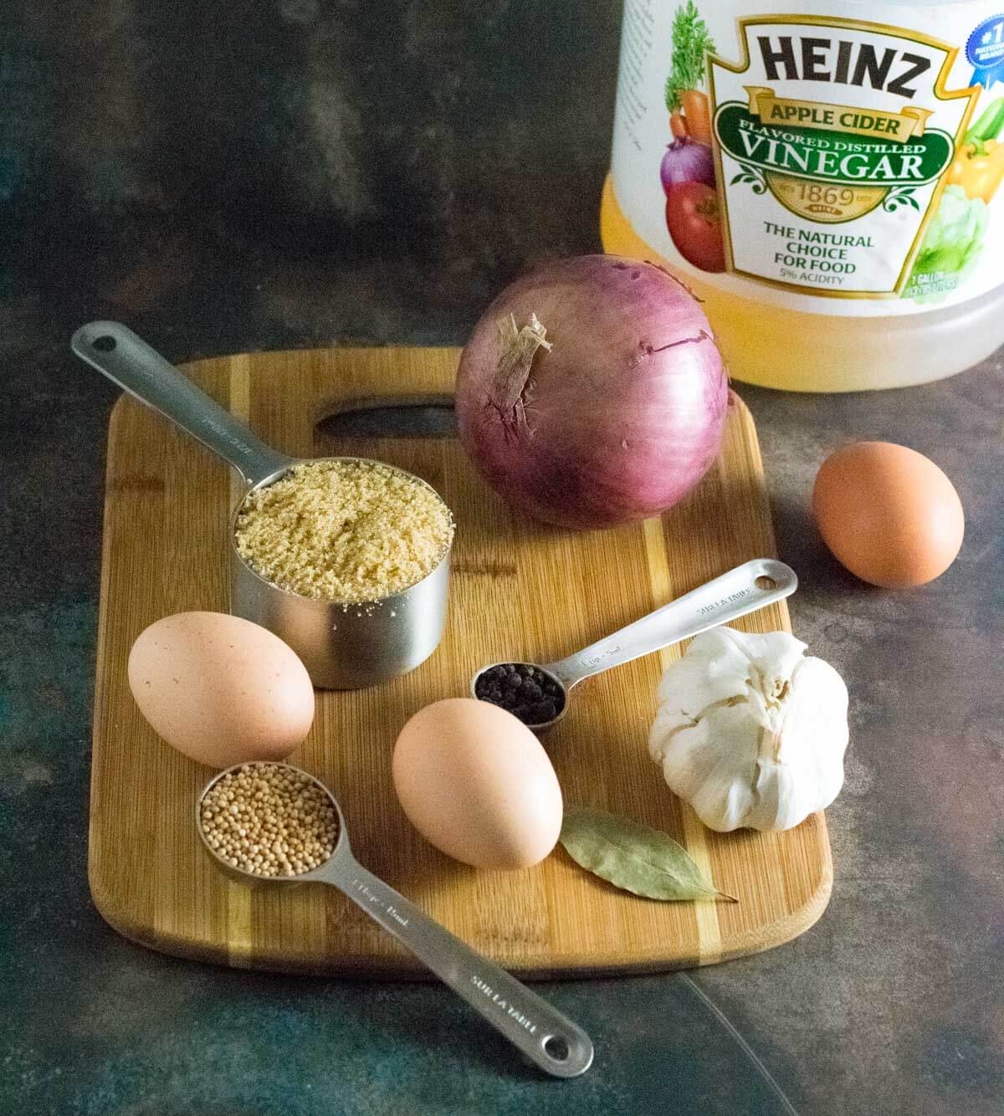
- Euclidean distance the bamboo cutting board @ column 363, row 728 to the brown egg @ column 220, row 688: 66 millimetres
- distance from the red onion @ column 592, row 391 to the stainless steel measuring spoon @ column 437, row 949: 185 millimetres
- the stainless steel measuring spoon @ column 437, row 949 depth value: 651 millimetres
- the red onion @ column 592, row 391 distance from lens: 723 millimetres
- the spot at pixel column 281, row 851 ↔ the spot at pixel column 913, row 105 distance: 312 millimetres
